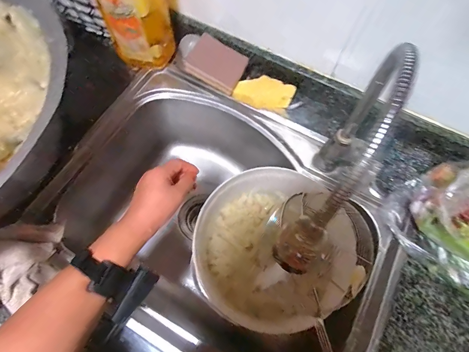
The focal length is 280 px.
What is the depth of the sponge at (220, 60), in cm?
51.5
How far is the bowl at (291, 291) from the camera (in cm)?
46.1
